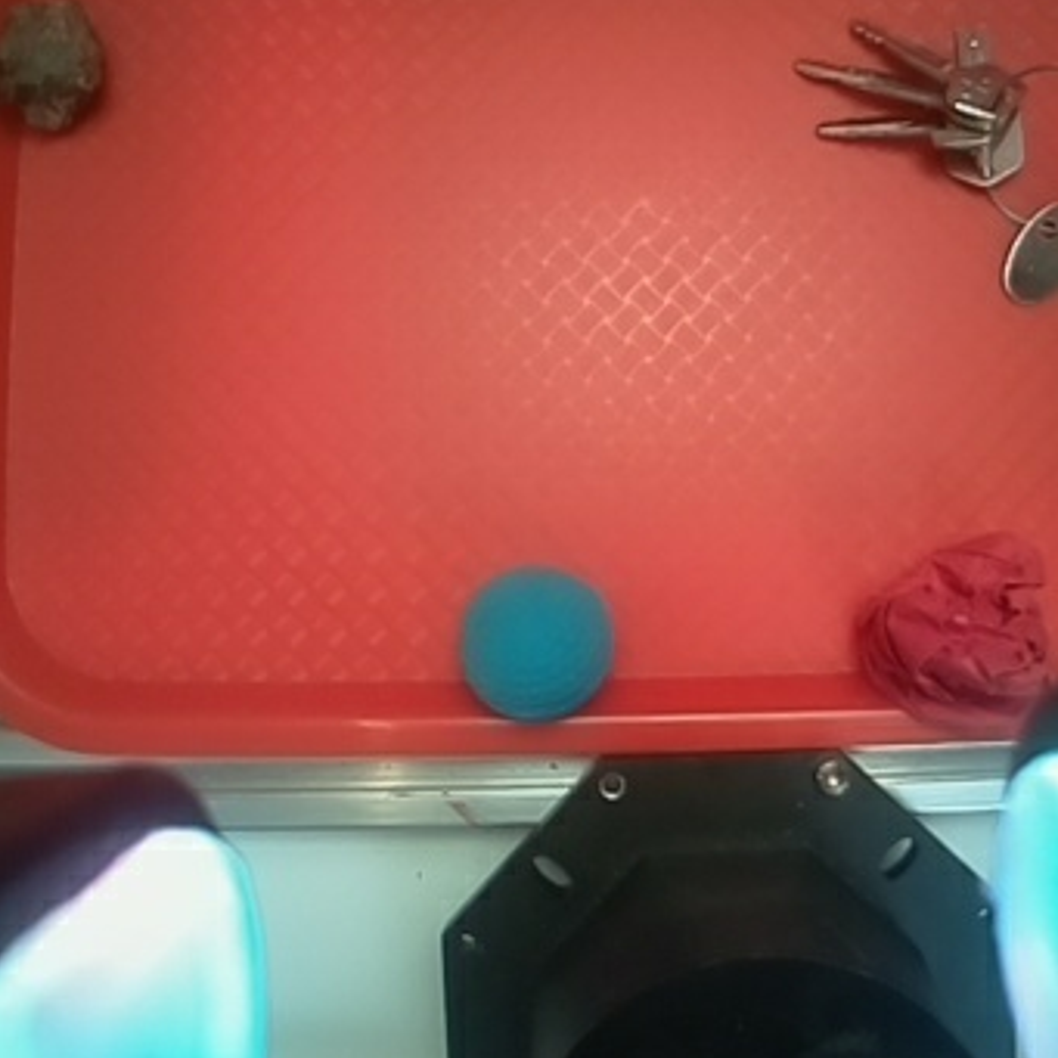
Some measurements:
**Question:** A mislabeled point sits on the blue ball although it was supposed to mark the brown rock. Is the mistake an offset to the right or left?
**Answer:** Right.

**Question:** If the photo is cropped starting at the lower edge, would the blue ball be removed before the brown rock?
**Answer:** Yes.

**Question:** Suppose the blue ball stays put and the brown rock gets nudged away from it. Seen from the camera, does the brown rock slide right or left?
**Answer:** Left.

**Question:** If the paper at (x=957, y=628) gets towed away from the middle of the image, which side goes last, right or left?
**Answer:** Left.

**Question:** To tow the paper at (x=957, y=628) toward the nearer side edge of the picture, do you pull it right?
**Answer:** Yes.

